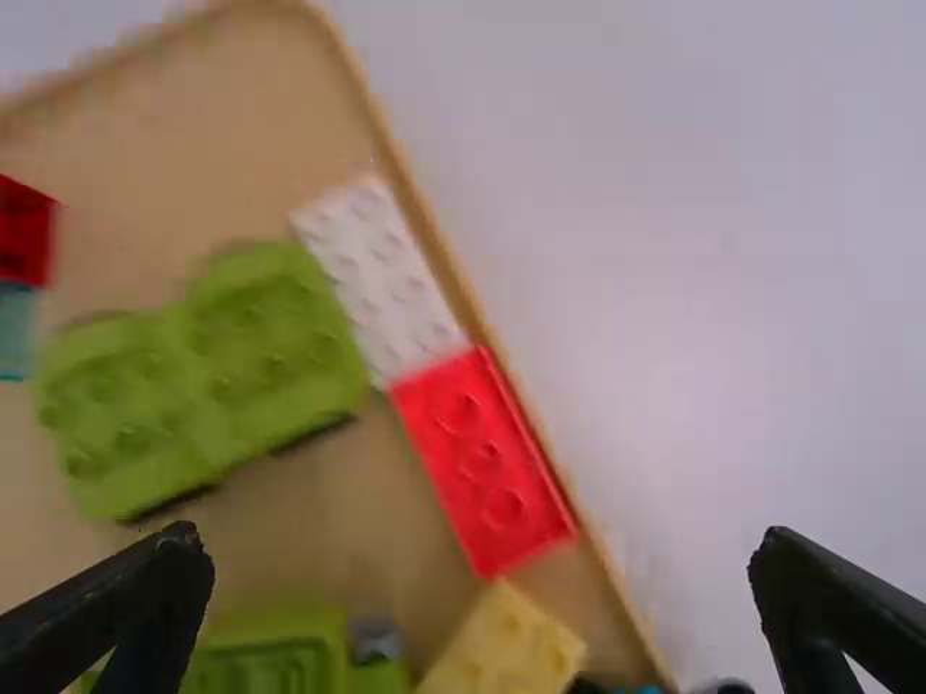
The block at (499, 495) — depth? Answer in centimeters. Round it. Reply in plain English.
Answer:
I'd say 17 cm.
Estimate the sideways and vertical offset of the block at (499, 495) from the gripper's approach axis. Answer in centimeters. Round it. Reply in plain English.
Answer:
The gripper should go 1 cm to the right and 4 cm down.
